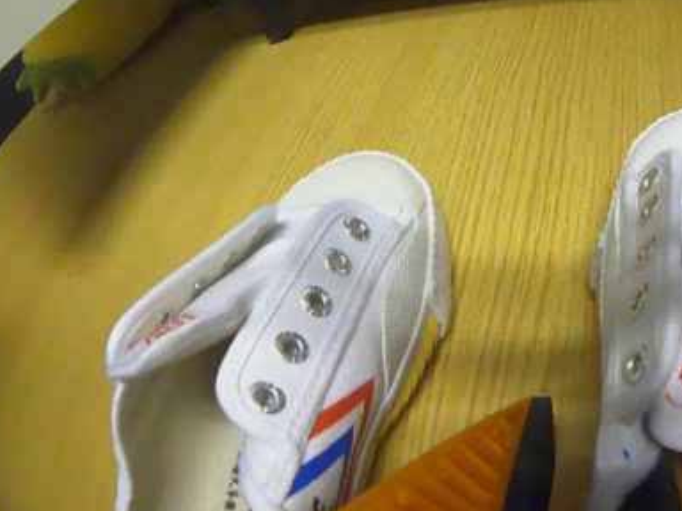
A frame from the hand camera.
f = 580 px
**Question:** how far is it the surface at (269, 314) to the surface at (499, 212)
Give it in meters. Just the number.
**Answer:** 0.122

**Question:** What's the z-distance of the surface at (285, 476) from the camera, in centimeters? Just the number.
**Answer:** 14.0

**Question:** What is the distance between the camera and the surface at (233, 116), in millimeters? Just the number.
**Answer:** 372

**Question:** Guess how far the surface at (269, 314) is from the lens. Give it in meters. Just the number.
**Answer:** 0.160

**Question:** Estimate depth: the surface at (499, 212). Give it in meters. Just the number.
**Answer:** 0.234

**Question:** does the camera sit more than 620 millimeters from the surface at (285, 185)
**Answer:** No

